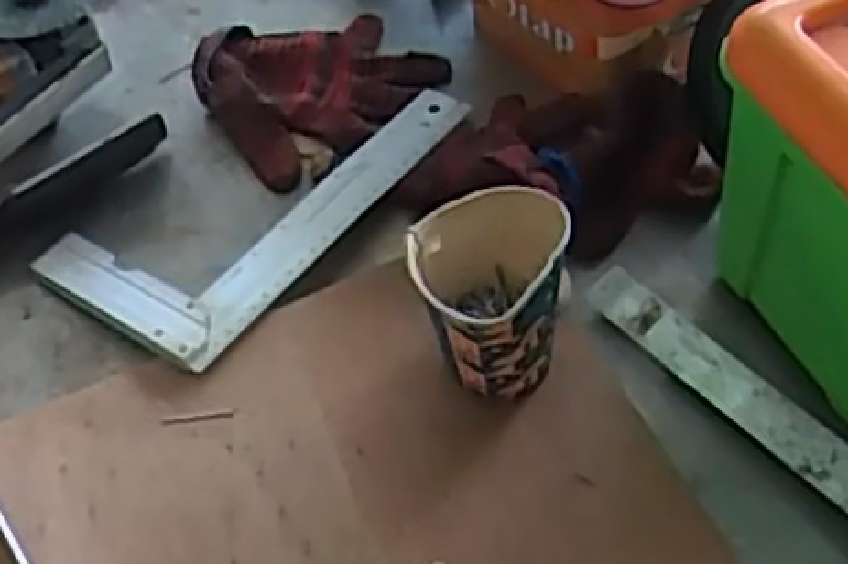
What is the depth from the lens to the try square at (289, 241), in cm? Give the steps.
Edges: (40, 280), (469, 106)
Real size across the line of sight ≈ 29.0 cm
Size in the image = sqrt((469 - 40)^2 + (280 - 106)^2) = 463 px
Focal length ≈ 1110 px
Depth = focal length * real size / size in the image = 1110 * 29.0 / 463 = 69.5 cm
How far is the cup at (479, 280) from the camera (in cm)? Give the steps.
Edges: (489, 187), (489, 397)
Real size across the line of sight ≈ 10.6 cm
Size in the image = 397 - 187 = 210 px
Depth = focal length * real size / size in the image = 1110 * 10.6 / 210 = 56.0 cm
